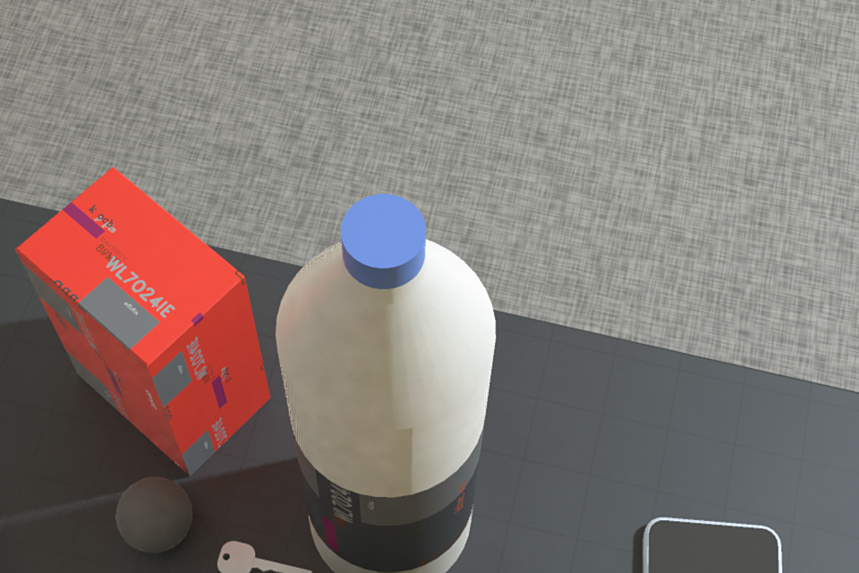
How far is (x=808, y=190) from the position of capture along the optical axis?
1973 millimetres

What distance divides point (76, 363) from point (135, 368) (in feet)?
0.41

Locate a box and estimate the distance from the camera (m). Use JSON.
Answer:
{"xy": [149, 318], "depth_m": 0.659}

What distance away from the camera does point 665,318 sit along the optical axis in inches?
73.89

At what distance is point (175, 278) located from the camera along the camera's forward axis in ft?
2.20

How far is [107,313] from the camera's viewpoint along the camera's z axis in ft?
2.17

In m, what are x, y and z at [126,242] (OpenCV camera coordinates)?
(-0.145, -0.021, 0.678)

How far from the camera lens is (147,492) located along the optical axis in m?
0.73

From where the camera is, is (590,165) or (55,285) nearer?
(55,285)

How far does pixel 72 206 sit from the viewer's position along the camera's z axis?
0.69 meters

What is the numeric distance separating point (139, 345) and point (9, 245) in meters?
0.23

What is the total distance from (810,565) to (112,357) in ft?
1.26

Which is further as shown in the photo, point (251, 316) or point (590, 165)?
point (590, 165)

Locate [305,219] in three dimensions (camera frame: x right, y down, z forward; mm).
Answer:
(-170, -91, 1937)

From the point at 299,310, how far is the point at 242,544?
0.25m

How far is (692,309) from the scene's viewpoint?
1884mm

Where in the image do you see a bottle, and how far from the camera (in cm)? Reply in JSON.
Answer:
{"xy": [386, 391], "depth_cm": 53.4}

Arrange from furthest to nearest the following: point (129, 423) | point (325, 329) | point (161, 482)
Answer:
1. point (129, 423)
2. point (161, 482)
3. point (325, 329)

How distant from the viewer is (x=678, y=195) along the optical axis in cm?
196.5
